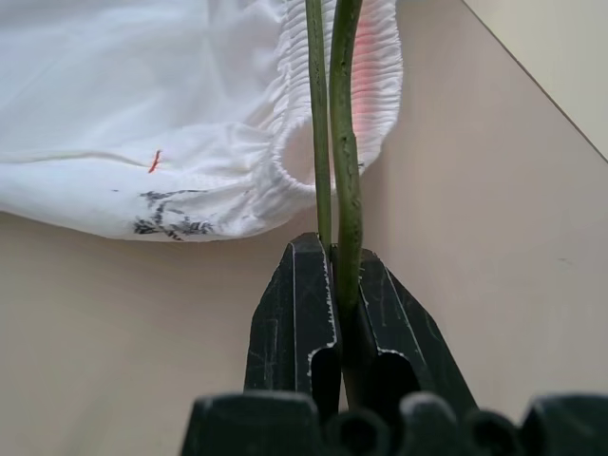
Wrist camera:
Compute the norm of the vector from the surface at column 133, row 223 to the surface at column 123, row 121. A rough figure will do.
roughly 3 inches
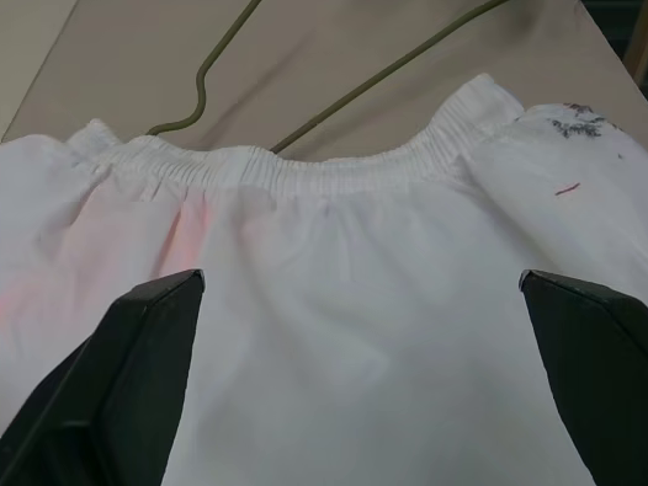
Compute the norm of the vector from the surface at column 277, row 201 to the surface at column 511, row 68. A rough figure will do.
roughly 6 inches
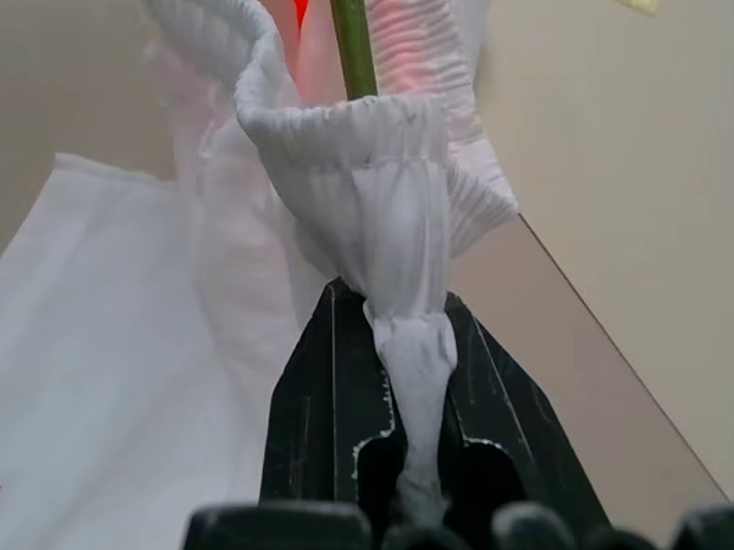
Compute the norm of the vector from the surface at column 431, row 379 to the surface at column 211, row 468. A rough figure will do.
roughly 8 inches
